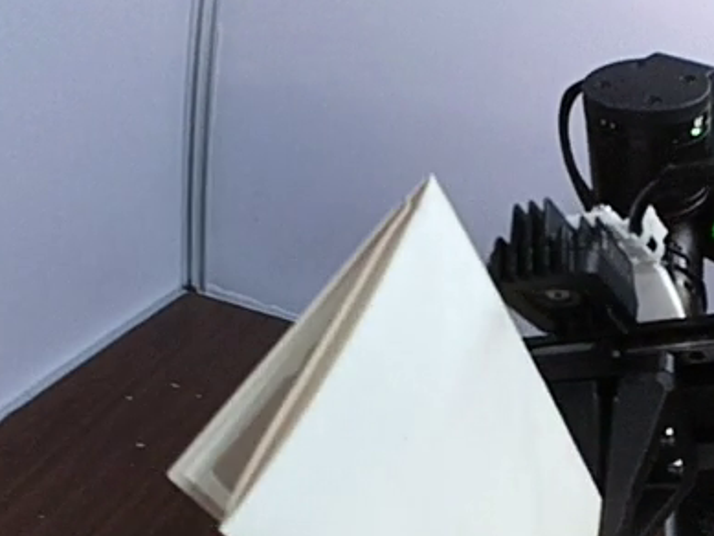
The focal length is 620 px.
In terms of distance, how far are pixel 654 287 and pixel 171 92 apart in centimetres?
76.2

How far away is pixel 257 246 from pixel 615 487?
79.6 centimetres

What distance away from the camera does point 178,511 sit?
1.712ft

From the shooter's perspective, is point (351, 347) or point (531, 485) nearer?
point (351, 347)

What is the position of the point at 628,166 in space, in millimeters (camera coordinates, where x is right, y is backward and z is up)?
(113, -239, 44)

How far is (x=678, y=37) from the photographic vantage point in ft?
2.062

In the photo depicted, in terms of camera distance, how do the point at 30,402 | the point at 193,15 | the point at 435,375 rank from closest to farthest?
the point at 435,375 < the point at 30,402 < the point at 193,15

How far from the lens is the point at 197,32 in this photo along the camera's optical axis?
839 mm

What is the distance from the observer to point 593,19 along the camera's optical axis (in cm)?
66.2

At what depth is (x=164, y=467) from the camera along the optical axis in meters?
0.573

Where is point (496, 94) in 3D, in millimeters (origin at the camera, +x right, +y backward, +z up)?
(171, -737, 217)

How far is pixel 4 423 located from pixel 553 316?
618mm

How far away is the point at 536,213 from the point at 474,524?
9.4 centimetres

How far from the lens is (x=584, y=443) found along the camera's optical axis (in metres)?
0.202

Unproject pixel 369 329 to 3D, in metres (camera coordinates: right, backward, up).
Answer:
(0.002, -0.103, -0.010)

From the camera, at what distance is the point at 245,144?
0.894 m

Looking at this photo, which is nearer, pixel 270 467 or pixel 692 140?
pixel 270 467

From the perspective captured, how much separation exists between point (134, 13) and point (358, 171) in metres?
0.369

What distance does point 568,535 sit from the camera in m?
0.160

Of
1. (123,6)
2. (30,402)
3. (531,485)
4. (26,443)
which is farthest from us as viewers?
(123,6)

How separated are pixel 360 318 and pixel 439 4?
2.358ft

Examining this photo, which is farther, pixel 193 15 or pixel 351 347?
pixel 193 15

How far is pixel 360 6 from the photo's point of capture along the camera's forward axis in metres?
0.765
